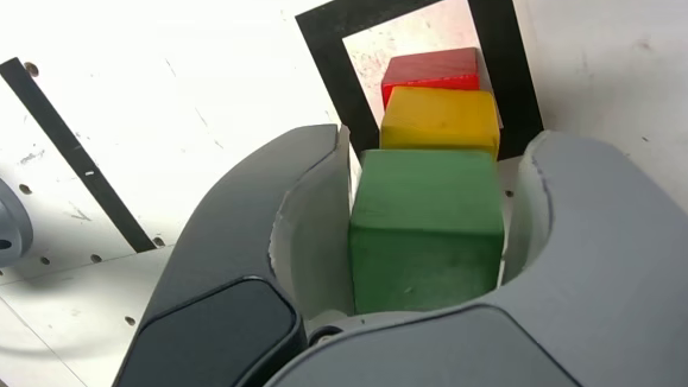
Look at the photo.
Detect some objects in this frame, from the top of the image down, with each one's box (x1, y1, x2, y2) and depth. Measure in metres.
1. red cube: [381, 47, 479, 108], 0.196 m
2. yellow cube: [380, 87, 500, 159], 0.168 m

